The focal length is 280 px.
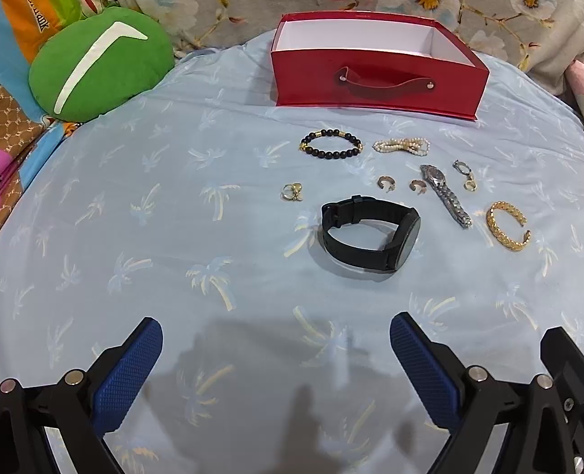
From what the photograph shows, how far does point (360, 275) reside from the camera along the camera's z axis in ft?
0.703

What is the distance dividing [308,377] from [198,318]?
0.093 m

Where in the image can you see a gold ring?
(292, 191)

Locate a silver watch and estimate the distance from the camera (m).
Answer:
(446, 195), 0.254 m

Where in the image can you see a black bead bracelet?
(331,144)

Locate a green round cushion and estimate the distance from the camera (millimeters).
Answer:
[97, 63], 404 millimeters

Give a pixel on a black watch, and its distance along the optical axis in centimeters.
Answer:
(369, 240), 23.4 centimeters

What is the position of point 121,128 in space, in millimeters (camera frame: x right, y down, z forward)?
(-300, -194, 402)

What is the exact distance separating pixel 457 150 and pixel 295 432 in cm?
36.0

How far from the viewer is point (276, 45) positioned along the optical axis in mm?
352

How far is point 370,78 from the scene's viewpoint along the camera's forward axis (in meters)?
0.332

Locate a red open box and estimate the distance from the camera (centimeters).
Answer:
(378, 76), 32.8 centimeters

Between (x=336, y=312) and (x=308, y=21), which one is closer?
(x=336, y=312)

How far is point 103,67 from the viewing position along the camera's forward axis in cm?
41.8

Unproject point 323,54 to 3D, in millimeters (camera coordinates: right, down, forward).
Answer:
(45, -240, 309)

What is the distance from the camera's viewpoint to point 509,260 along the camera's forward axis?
208 millimetres

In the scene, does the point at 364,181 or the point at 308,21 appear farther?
the point at 308,21

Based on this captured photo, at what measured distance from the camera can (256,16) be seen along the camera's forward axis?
1.640 feet

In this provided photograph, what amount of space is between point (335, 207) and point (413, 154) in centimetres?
15.2

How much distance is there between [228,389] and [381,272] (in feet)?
0.476

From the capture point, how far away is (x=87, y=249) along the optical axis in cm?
24.5

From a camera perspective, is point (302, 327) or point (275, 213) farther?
point (275, 213)

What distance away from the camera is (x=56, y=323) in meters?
0.192
